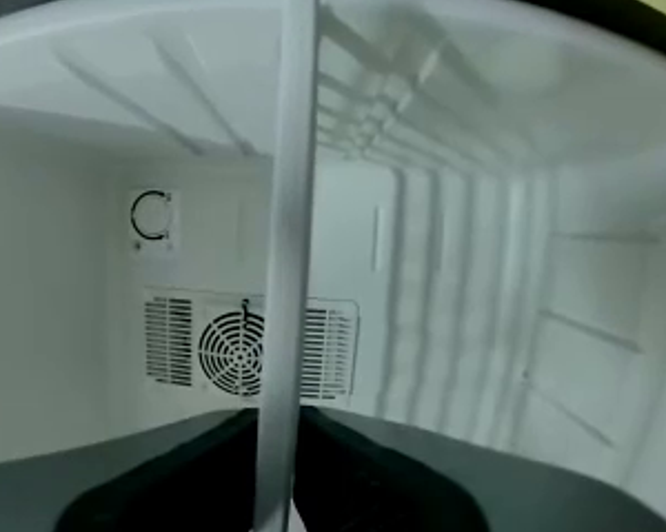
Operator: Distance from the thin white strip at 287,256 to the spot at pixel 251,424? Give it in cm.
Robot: I get 5.4 centimetres.
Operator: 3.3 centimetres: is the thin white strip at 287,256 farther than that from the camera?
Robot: Yes
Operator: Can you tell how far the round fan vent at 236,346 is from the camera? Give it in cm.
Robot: It's 29.5 centimetres away.
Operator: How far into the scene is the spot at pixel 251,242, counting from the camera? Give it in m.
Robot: Approximately 0.290 metres.
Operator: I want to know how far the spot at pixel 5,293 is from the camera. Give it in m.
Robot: About 0.155 metres from the camera.
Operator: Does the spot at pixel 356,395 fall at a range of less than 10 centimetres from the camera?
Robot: No
